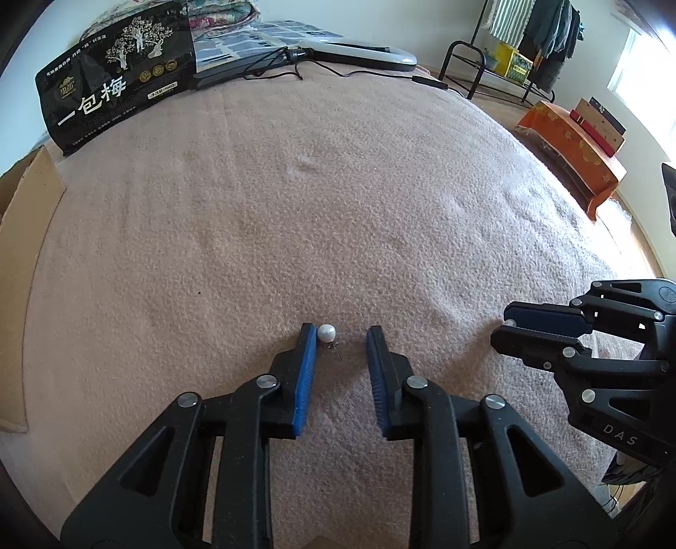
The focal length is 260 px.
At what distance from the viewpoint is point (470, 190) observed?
202 millimetres

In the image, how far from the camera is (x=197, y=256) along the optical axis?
0.443ft

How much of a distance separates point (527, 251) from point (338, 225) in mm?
158

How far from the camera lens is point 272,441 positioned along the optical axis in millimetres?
93

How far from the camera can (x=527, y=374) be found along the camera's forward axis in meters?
0.121

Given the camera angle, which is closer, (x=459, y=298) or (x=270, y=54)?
(x=459, y=298)

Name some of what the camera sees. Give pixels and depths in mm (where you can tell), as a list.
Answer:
- orange-covered bench [571,144]
- black snack bag [118,93]
- pink blanket [338,211]: 164 mm

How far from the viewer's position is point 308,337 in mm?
106

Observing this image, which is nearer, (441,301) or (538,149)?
(441,301)

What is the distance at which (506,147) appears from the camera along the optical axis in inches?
10.82

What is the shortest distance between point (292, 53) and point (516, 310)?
46.5cm

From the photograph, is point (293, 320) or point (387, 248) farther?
point (387, 248)

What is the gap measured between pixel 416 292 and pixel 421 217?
0.194ft

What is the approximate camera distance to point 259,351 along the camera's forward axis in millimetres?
114

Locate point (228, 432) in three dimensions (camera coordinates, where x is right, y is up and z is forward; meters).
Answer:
(-0.029, -0.043, 0.053)

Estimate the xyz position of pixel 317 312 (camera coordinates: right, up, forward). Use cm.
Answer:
(-1.0, -2.3, 12.8)

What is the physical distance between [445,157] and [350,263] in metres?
0.162

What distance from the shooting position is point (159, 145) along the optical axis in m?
0.189
